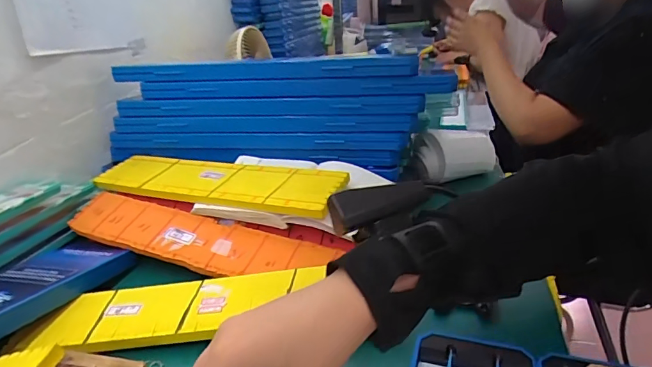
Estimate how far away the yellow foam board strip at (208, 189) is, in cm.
55.0
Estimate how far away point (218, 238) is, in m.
0.489
